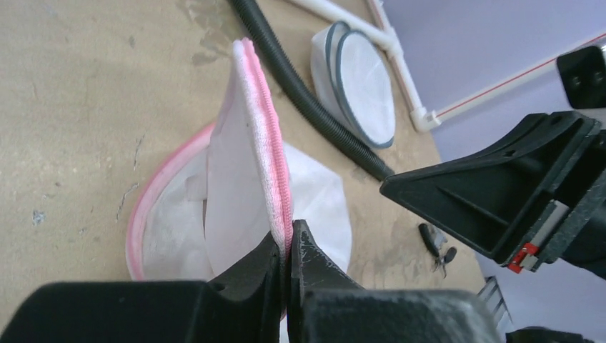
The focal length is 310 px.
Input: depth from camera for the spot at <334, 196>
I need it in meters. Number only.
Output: 0.306
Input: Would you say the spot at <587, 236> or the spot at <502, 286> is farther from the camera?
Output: spot at <502, 286>
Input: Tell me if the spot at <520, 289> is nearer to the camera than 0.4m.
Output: No
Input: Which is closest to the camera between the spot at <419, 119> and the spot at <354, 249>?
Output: spot at <354, 249>
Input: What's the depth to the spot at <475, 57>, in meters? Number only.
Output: 0.670
